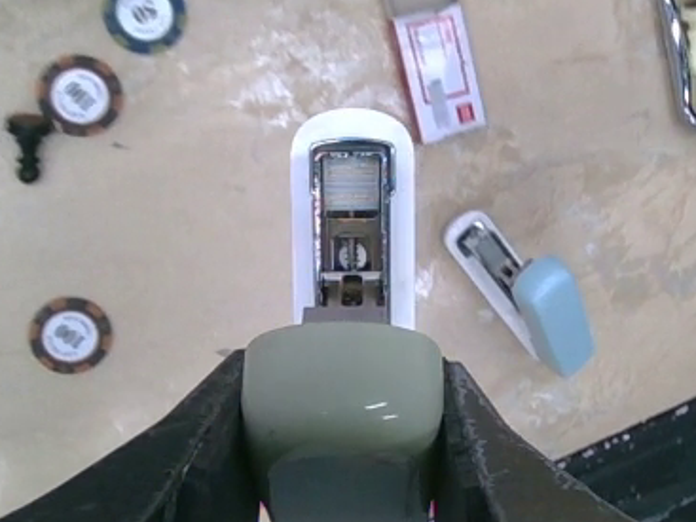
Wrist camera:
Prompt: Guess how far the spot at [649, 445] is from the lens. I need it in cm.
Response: 52.1

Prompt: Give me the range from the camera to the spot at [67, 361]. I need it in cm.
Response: 42.8

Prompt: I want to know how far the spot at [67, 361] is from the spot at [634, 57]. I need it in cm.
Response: 36.2

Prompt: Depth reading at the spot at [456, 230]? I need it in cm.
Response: 45.9

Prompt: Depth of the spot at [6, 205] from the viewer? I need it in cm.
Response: 41.0

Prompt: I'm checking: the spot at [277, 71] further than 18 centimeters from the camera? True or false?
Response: True

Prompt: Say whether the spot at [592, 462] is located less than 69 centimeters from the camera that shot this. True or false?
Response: True

